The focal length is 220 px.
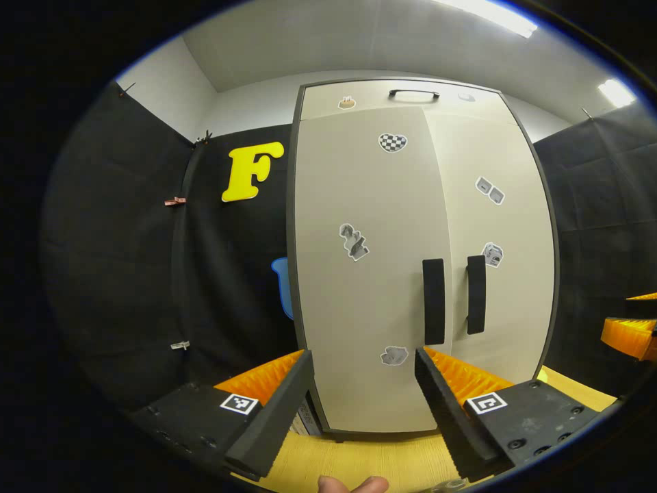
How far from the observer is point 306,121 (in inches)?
15.72

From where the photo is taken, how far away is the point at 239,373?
2.541 ft

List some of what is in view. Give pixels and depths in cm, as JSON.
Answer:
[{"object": "black handle", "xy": [413, 93], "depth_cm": 35.4}, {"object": "beige two-door cabinet", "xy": [371, 287], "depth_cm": 32.5}]

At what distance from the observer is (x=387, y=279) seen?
12.58 inches

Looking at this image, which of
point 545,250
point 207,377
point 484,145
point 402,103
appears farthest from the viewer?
point 207,377

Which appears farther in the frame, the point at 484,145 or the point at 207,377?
the point at 207,377

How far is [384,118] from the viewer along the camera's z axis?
353 mm

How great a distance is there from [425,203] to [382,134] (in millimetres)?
172

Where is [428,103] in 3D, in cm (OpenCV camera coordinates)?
(19.9, -35.9, 34.2)

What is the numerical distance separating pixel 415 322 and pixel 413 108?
1.511ft

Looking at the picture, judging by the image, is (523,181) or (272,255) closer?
(523,181)

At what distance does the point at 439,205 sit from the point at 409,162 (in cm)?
10.1

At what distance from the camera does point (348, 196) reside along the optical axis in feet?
1.15

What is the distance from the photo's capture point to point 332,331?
337 millimetres

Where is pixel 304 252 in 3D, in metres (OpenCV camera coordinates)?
(-0.041, 0.011, 0.362)

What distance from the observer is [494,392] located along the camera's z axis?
53mm

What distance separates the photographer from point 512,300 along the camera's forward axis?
0.888 feet

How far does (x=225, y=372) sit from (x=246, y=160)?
111.2 centimetres
